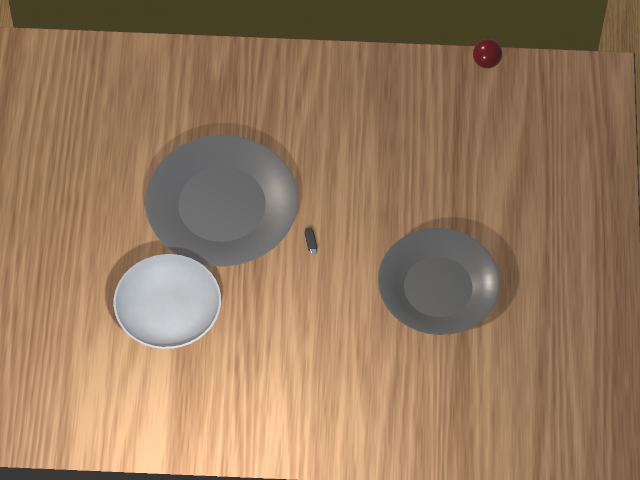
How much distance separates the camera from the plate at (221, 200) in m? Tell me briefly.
Close to 3.13 m.
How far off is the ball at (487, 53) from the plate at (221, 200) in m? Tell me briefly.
About 0.44 m apart.
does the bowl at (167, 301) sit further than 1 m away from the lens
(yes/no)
yes
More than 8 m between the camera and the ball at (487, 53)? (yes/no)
no
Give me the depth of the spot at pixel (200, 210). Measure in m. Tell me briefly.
Approximately 3.12 m.
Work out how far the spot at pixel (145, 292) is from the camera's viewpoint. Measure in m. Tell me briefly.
The spot at pixel (145, 292) sits about 3.05 m away.
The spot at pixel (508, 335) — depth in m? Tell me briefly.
Looks like 3.03 m.
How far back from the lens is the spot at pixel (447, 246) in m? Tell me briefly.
The spot at pixel (447, 246) sits about 3.09 m away.
